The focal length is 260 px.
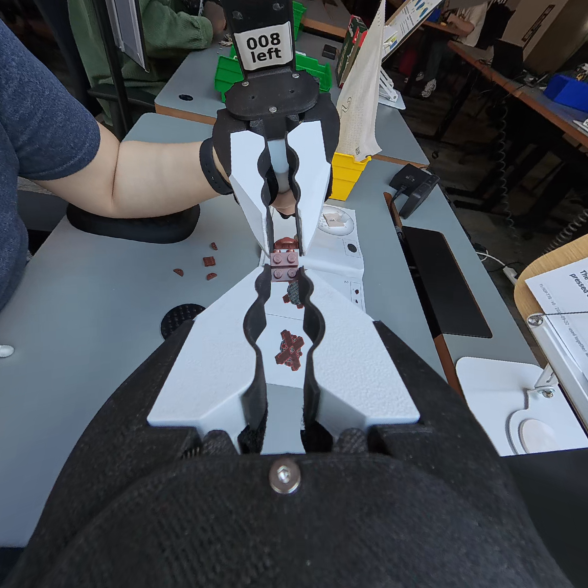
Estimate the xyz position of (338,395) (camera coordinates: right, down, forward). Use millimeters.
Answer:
(12, 26, 69)

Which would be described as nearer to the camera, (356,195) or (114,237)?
(114,237)

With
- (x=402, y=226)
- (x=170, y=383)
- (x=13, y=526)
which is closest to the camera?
(x=170, y=383)

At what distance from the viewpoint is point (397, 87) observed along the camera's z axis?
3.682m

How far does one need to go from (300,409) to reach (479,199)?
2767mm

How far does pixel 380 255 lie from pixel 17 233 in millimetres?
518

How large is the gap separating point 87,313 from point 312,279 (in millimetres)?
335

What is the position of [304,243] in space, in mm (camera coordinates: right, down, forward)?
(7, -30, 160)

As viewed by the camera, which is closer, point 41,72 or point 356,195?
point 41,72

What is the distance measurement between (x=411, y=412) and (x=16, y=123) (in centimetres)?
39.3

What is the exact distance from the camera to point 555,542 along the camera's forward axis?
0.566 feet

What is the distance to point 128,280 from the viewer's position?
1.184ft

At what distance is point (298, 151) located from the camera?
17.8 centimetres

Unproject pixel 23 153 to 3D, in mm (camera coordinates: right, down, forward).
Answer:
(-277, -144, 265)

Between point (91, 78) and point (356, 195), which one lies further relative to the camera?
point (91, 78)

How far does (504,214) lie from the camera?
7.487ft

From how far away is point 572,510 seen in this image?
169mm

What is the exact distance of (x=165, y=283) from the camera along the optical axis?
0.370 metres

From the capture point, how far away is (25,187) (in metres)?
0.585

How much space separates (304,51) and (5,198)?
1.393 metres

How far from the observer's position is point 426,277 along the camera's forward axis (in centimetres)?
49.1

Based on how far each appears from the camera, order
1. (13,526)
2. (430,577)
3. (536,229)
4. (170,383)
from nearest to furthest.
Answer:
(430,577) → (170,383) → (13,526) → (536,229)

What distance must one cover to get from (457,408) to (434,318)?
0.424m
